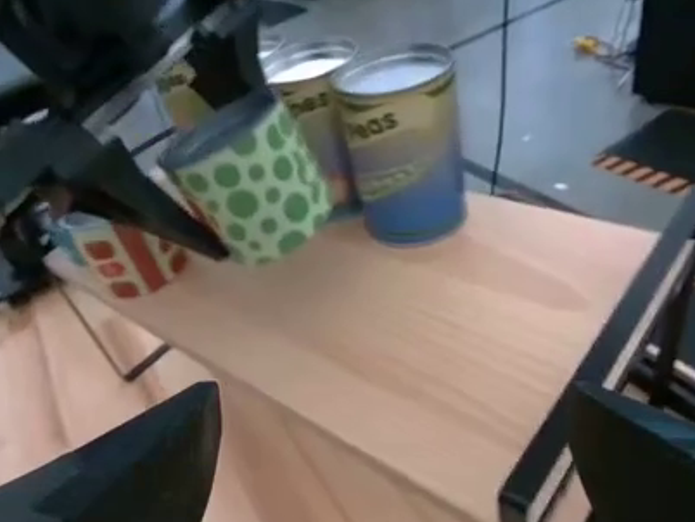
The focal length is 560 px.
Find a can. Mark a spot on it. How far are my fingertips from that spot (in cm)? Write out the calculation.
Where the fingertips would meet: pixel (402, 401), depth ≈ 10.9 cm
Can: pixel (396, 85), depth ≈ 29.1 cm
Ahead = object depth - fingertip depth = 29.1 - 10.9 = 18.2 cm
Right of the fingertips ≈ 1.5 cm
Down from the fingertips ≈ -13.4 cm
Total distance = √(ahead² + right² + down²) = √(18.2² + 1.5² + (-13.4)²) = 22.7 cm
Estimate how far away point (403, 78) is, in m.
0.296
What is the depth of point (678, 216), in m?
0.263
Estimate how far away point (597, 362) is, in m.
0.218
